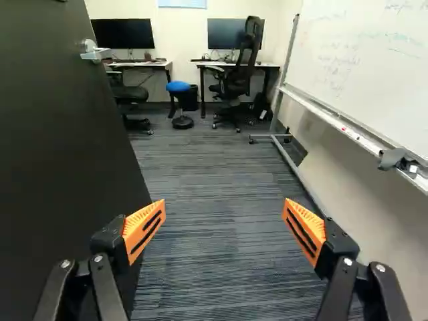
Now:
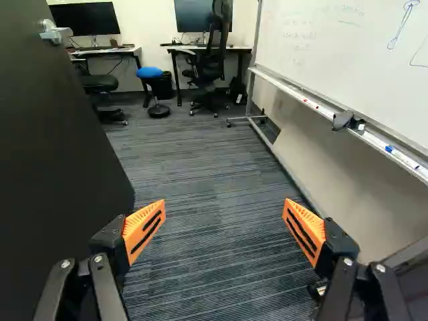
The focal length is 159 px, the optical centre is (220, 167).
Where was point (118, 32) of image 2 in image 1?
[153, 47]
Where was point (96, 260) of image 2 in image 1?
on the gripper
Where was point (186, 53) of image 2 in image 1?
[214, 69]
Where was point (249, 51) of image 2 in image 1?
[277, 68]
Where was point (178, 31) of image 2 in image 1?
[209, 47]
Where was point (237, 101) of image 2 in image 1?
[261, 117]
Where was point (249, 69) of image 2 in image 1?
[277, 87]
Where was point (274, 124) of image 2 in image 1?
[300, 145]
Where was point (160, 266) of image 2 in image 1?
[171, 293]
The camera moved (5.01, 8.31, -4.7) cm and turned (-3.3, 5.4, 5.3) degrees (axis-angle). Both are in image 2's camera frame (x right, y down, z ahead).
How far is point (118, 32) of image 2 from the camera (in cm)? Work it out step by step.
Match in image 1: (153, 47)
Lens distortion: small
Corrected for the turn = (153, 47) rotated by (3.3, -5.4, -5.3) degrees = (118, 33)
Disparity in y = 33 - 32 = 1 px, too small to triangulate
Depth by eye ≈ 218.8 cm
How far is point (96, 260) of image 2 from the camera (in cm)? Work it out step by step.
Match in image 1: it moves with the camera, so can't triangulate
Depth by eye ≈ 9.9 cm
